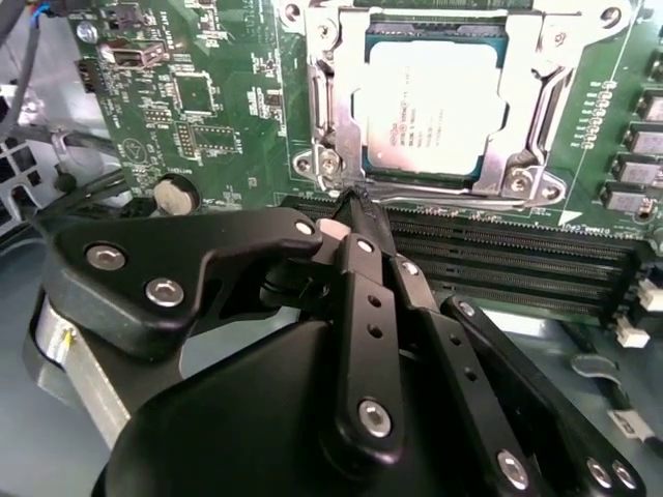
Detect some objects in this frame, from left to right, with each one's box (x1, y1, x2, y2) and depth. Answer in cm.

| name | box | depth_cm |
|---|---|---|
| black cable | [10, 125, 116, 156] | 21.4 |
| black cable | [34, 170, 128, 217] | 22.4 |
| green motherboard | [69, 0, 663, 238] | 16.4 |
| metal CPU socket bracket | [290, 0, 633, 210] | 11.8 |
| black cable | [560, 322, 663, 458] | 15.8 |
| white cable connector | [616, 317, 650, 348] | 15.4 |
| white cable connector | [638, 280, 663, 312] | 14.3 |

